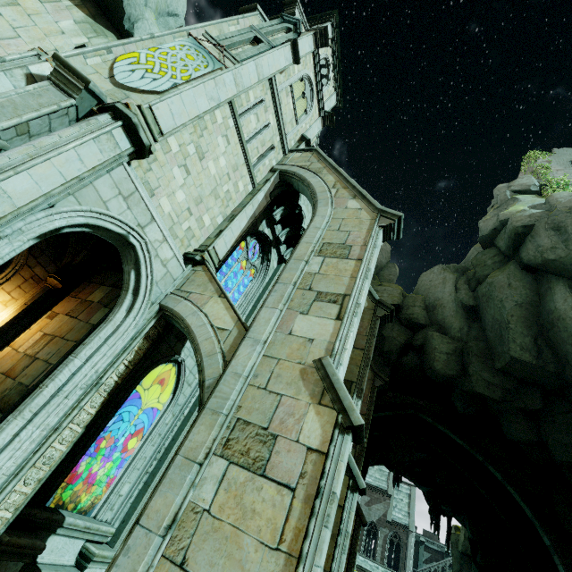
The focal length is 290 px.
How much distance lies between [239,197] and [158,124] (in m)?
4.62

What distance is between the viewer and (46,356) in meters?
8.38

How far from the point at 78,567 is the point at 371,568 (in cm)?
4789

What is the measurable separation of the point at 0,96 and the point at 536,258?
60.5ft

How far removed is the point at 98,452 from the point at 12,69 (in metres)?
10.8

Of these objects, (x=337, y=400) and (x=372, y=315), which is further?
(x=372, y=315)

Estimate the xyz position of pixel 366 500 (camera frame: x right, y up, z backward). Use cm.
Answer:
(1264, -3359, -4469)

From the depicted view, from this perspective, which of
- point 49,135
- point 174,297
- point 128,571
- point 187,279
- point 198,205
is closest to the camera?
point 128,571

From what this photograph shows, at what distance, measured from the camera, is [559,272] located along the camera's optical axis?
1241 cm

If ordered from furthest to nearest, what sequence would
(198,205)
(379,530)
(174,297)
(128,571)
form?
1. (379,530)
2. (198,205)
3. (174,297)
4. (128,571)

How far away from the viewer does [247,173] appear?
38.7 ft

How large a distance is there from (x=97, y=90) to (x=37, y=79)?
1150 mm

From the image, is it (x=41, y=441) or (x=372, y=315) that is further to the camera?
(x=372, y=315)

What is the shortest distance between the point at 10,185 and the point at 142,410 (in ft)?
28.4

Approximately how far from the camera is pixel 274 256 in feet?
48.3

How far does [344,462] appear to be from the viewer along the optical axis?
454 cm

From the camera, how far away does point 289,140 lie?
48.6ft

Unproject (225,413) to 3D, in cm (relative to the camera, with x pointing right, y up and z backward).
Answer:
(-110, -233, -523)

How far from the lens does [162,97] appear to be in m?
7.09

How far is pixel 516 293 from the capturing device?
524 inches

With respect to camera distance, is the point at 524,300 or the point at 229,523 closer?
the point at 229,523

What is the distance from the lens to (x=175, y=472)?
183 inches

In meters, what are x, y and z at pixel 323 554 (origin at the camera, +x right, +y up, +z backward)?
(0.51, -3.64, -3.88)
